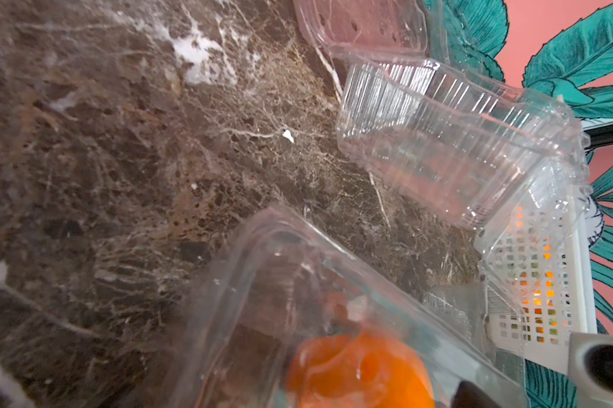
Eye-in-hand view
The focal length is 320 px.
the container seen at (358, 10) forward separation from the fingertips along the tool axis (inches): 9.6
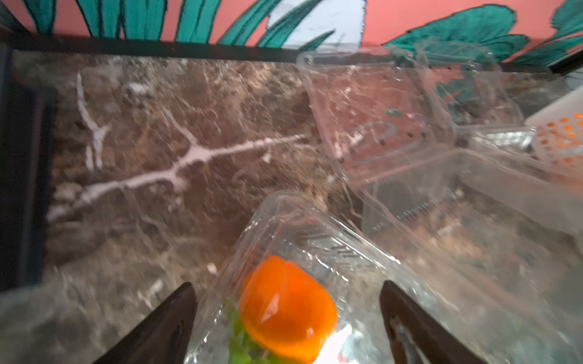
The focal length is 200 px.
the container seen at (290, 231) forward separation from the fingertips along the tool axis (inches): 3.0
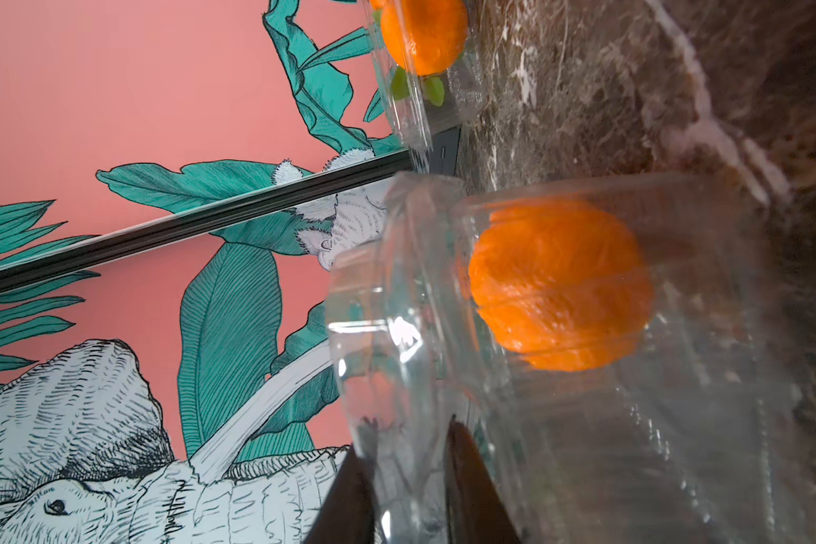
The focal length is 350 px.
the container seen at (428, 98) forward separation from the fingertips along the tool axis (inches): 8.6
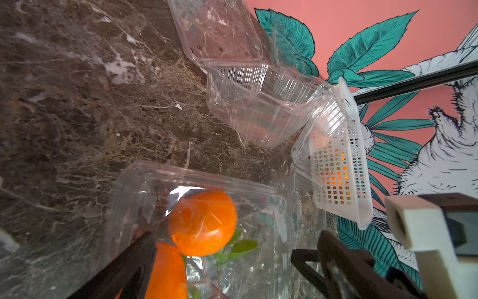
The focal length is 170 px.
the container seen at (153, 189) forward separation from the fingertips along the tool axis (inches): 2.7
